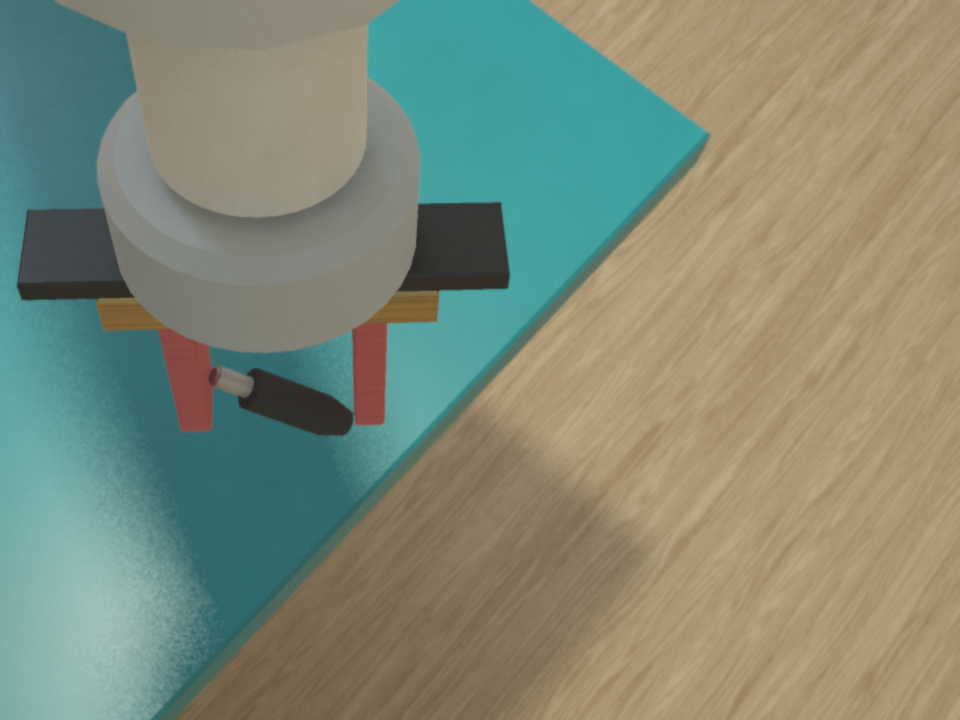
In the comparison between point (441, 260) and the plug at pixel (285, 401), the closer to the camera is point (441, 260).
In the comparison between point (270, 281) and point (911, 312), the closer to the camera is point (270, 281).
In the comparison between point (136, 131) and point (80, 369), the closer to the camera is point (136, 131).
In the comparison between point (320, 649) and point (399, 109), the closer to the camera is point (399, 109).
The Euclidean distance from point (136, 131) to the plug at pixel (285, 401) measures 93 mm.
